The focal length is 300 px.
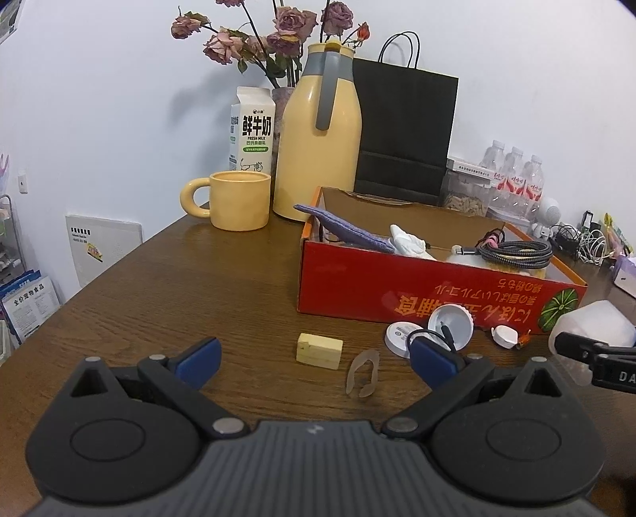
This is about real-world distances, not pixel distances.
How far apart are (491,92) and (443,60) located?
14.8 cm

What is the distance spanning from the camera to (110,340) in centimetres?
19.6

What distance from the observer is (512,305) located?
247 millimetres

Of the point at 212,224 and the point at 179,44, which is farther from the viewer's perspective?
the point at 179,44

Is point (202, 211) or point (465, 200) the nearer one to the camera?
point (202, 211)

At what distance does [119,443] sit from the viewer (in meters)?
0.044

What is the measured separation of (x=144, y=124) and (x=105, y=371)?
2.872ft

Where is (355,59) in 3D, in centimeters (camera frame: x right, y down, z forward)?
(8.1, -42.5, 50.0)

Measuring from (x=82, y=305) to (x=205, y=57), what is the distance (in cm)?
69.7

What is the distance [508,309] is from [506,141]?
1.945 feet

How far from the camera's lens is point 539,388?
0.073 metres

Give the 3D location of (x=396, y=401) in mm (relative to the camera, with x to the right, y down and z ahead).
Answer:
(56, 94, 186)

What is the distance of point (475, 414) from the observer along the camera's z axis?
57mm

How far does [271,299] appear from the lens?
11.12 inches

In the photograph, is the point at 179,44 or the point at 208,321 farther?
the point at 179,44

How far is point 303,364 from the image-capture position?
0.211 m

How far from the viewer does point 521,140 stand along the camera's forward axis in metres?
0.595

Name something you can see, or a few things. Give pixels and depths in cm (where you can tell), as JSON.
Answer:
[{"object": "red cardboard box", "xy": [417, 294], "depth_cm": 24.7}, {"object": "black cord", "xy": [448, 334]}, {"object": "yellow mug", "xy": [235, 205], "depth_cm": 41.2}, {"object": "yellow block", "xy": [319, 350], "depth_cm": 20.2}, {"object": "purple cloth", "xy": [342, 231], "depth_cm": 24.7}, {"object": "clear plastic clip", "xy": [364, 374]}]
